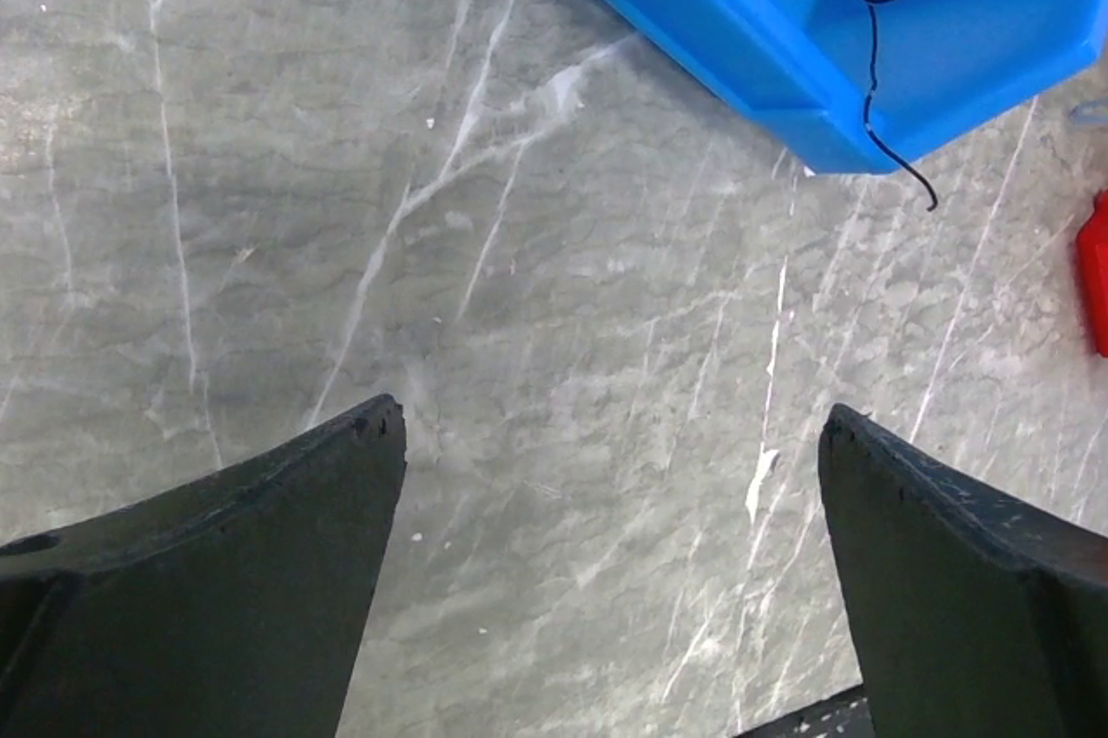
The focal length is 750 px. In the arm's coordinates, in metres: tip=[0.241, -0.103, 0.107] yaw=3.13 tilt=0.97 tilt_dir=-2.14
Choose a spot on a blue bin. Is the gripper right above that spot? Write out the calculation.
Blue bin: at (759, 25)
Going straight down, the gripper lands at: (425, 353)
Offset right in the image ~ 0.074 m
Offset up in the image ~ 0.095 m
Image right, in the arm's axes = (cos(yaw), sin(yaw)) = (cos(3.13), sin(3.13)) = (-1.000, 0.012)
Image up, in the arm's axes = (-sin(yaw), cos(yaw)) = (-0.012, -1.000)
Move = offset right * image right + offset up * image up = 0.074 * (-1.000, 0.012) + 0.095 * (-0.012, -1.000) = (-0.075, -0.094) m
New position = tip + move = (0.241, -0.103) + (-0.075, -0.094) = (0.166, -0.197) m
Distance to move = sqrt((-0.075)**2 + (-0.094)**2) = 0.120 m
Lined up (within 0.02 m)? 0.120 >= 0.02, so no
